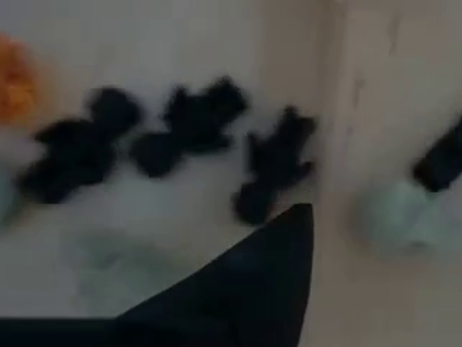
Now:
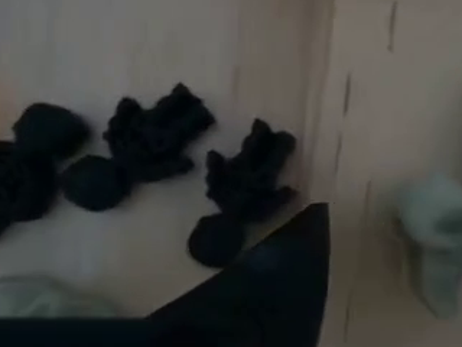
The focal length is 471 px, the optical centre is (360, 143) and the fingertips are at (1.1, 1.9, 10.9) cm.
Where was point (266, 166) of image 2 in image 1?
[292, 145]
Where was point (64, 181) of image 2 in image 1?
[125, 152]
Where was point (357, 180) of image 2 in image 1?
[364, 159]
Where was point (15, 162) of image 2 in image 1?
[91, 136]
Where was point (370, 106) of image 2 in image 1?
[375, 99]
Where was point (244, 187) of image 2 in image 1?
[275, 161]
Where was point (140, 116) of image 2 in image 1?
[192, 101]
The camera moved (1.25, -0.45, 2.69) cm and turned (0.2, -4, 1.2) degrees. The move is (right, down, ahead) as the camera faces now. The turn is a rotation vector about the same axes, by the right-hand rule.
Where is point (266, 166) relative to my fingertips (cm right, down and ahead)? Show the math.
Same point in image 1: (292, 145)
Lens distortion: small
With the camera's turn undone = (292, 145) rotated by (-0.2, 4, -1.2) degrees = (325, 148)
Disparity in x = 325 − 266 = 59 px
Pixels from centre = 325 − 360 = -35 px
Depth = (focal length × move right − pixels from centre × move ahead) ÷ disparity = (471 × 1.25 − (-35) × 2.69) ÷ 59 = (588.75 − (-94.15)) ÷ 59 = 682.9 ÷ 59 = 11.6 cm
Right of the camera = (x − centre x) × depth ÷ focal length = (266 − 360) × 11.6 ÷ 471 = -2.3 cm
Down from the camera = (y − centre y) × depth ÷ focal length = (166 − 143) × 11.6 ÷ 471 = 0.6 cm
From the fingertips = (right, down, depth) − fingertips = (-2.3, 0.6, 11.6) − (1.1, 1.9, 10.9) = (-3.4, -1.3, 0.7) cm
Between the fingers? maybe
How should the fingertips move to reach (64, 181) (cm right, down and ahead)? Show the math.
Same point in image 1: (125, 152)
Lens distortion: small
With the camera's turn undone = (125, 152) rotated by (-0.2, 4, -1.2) degrees = (165, 158)
Disparity in x = 165 − 64 = 101 px
Pixels from centre = 165 − 360 = -195 px
Depth = (focal length × move right − pixels from centre × move ahead) ÷ disparity = (471 × 1.25 − (-195) × 2.69) ÷ 101 = (588.75 − (-524.55)) ÷ 101 = 1113.3 ÷ 101 = 11.0 cm
Right of the camera = (x − centre x) × depth ÷ focal length = (64 − 360) × 11.0 ÷ 471 = -6.9 cm
Down from the camera = (y − centre y) × depth ÷ focal length = (181 − 143) × 11.0 ÷ 471 = 0.9 cm
From the fingertips = (right, down, depth) − fingertips = (-6.9, 0.9, 11.0) − (1.1, 1.9, 10.9) = (-8.0, -1.0, 0.1) cm
Between the fingers? no
